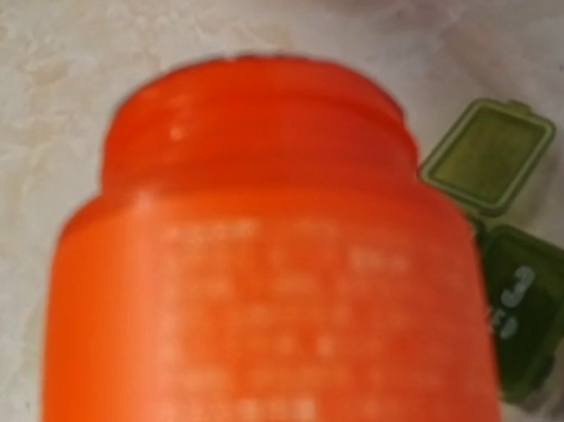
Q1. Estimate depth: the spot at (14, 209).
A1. 26.9 centimeters.

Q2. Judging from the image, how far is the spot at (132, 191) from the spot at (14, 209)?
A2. 22.0 centimeters.

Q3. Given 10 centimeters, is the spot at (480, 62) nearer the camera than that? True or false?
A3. False.

